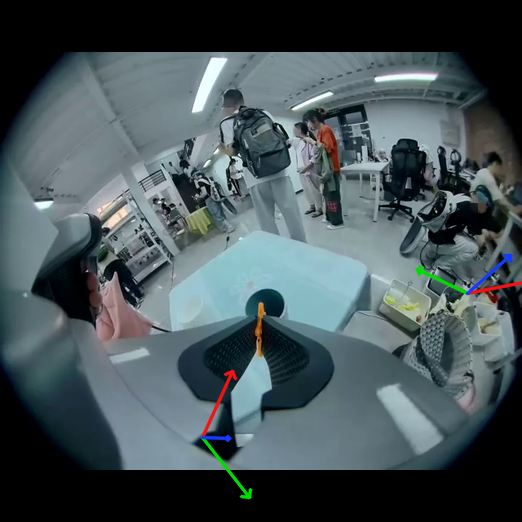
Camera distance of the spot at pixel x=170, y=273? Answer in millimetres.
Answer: The depth is 2311 mm.
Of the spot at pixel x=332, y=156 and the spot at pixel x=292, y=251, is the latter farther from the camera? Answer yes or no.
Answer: No
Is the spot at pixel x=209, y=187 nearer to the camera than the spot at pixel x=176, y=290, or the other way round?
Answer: Pretty sure it's the spot at pixel x=176, y=290.
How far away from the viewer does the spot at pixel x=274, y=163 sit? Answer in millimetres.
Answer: That's 727 mm.
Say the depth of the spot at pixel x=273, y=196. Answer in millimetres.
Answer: Roughly 988 mm from the viewpoint.
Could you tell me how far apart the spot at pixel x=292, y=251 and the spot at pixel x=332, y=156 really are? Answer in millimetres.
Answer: The distance is about 1515 mm.
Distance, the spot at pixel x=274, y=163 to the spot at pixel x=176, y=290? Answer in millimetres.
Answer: 1004 mm or so.
